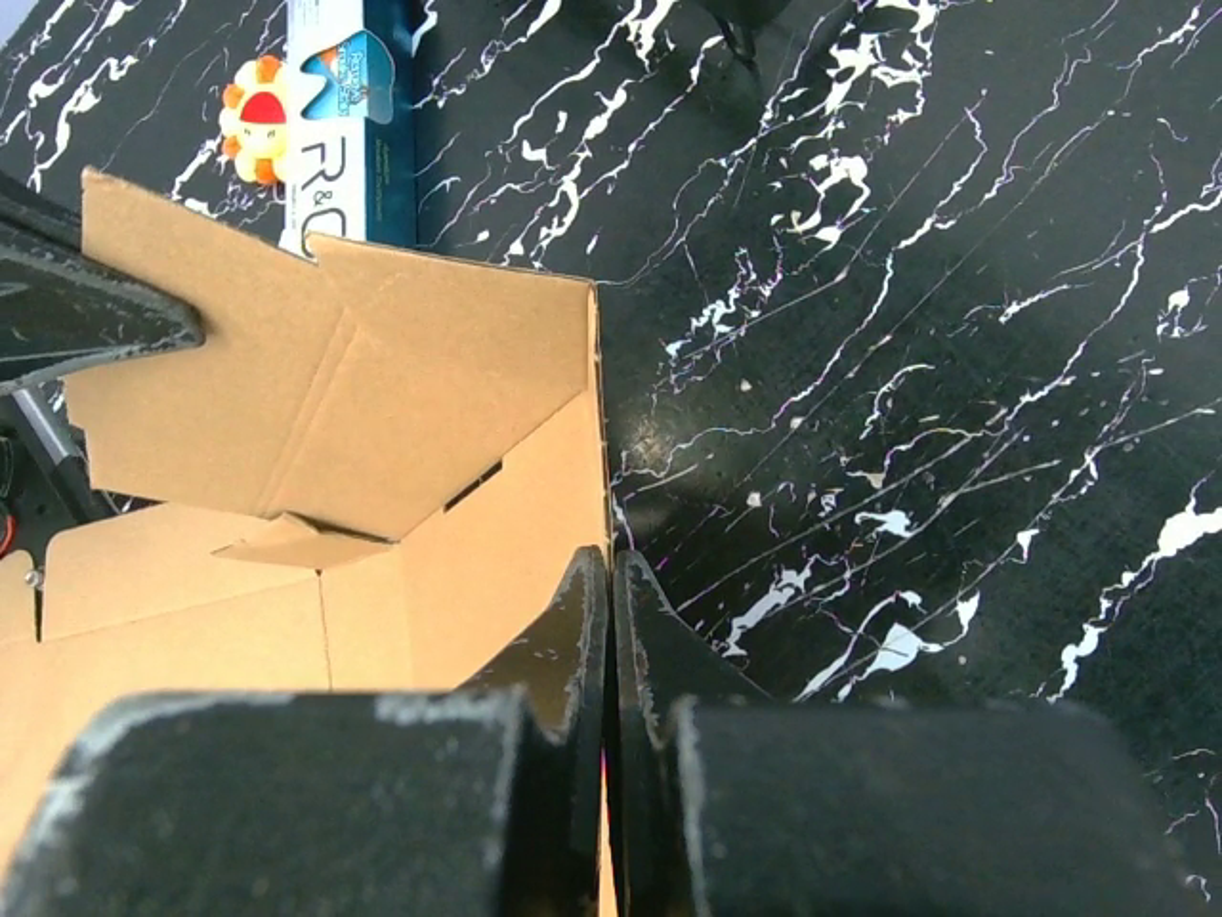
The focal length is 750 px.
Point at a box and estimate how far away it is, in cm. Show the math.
Pixel: (350, 186)
Edge pixels: (287, 127), (411, 127)
Span in pixels = 411 - 287 = 124 px
Actual span ~ 6.0 cm
Depth = focal length * actual span / span in pixels = 750 * 6.0 / 124 = 36.3 cm
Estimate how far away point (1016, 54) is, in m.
0.304
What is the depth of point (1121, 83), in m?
0.290
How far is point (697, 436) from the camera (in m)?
0.323
